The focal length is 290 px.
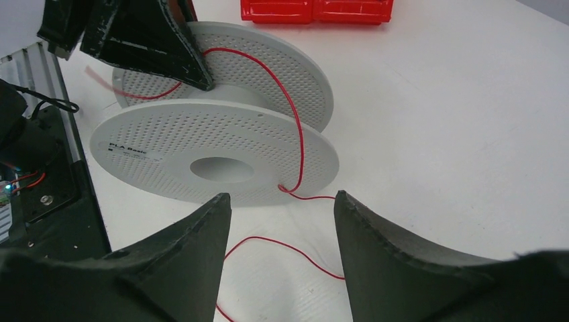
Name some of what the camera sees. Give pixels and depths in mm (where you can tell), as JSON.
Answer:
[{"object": "white spool", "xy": [168, 144], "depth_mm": 198}, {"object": "thin red cable", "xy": [300, 134]}]

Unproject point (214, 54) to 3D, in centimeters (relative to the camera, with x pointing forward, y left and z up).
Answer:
(21.0, 5.0, 7.7)

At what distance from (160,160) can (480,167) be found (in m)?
0.348

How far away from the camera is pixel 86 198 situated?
37.9 centimetres

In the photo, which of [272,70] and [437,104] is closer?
[272,70]

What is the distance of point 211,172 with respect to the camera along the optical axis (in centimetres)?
24.4

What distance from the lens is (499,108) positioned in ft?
1.227

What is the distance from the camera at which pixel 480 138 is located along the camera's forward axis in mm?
355

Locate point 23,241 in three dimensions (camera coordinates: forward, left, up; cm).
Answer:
(35.4, 32.1, -10.1)

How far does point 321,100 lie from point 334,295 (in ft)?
0.623

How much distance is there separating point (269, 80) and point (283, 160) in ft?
0.221

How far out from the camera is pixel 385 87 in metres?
0.412

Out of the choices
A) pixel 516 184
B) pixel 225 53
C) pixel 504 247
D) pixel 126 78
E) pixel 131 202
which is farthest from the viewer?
pixel 131 202

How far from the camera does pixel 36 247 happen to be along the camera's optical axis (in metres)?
0.348

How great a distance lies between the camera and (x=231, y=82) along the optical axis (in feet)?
0.763

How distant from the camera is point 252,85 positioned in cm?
23.5

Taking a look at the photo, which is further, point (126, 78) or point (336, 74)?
point (336, 74)

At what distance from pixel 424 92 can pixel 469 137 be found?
3.44 inches
